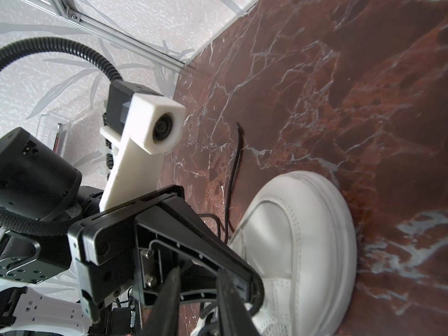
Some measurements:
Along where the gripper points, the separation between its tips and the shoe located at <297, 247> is 21 mm.
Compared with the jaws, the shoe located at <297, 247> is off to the right.
